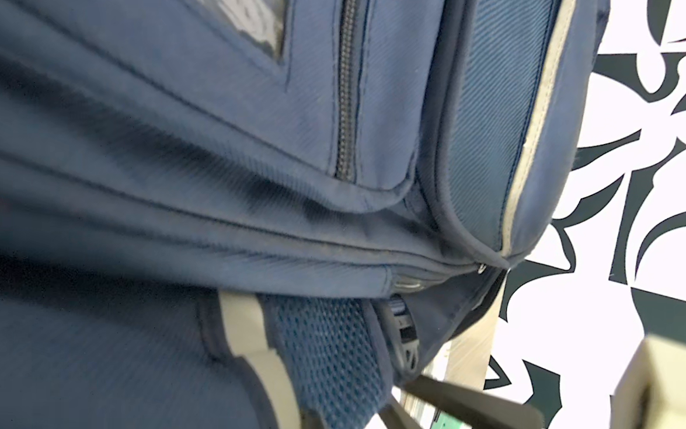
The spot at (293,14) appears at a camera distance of 9.5 centimetres.
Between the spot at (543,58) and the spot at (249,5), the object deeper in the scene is the spot at (543,58).
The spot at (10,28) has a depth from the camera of 4.7 centimetres.
